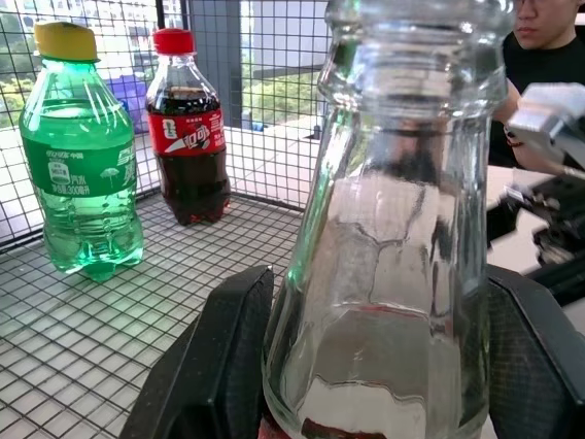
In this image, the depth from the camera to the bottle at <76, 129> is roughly 23.8 cm.
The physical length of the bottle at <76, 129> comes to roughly 16.0 cm.
